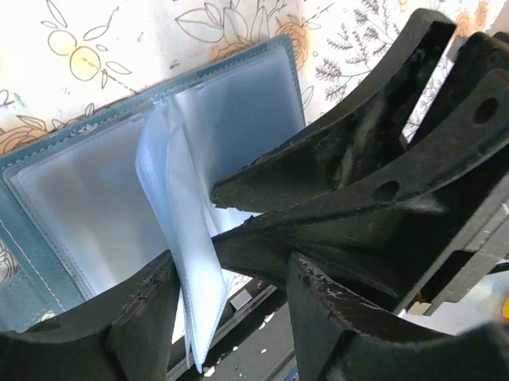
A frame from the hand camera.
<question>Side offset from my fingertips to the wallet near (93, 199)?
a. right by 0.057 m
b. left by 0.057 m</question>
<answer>b</answer>
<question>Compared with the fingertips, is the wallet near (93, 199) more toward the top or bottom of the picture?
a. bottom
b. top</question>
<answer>b</answer>
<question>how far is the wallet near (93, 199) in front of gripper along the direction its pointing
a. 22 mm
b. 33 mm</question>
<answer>a</answer>
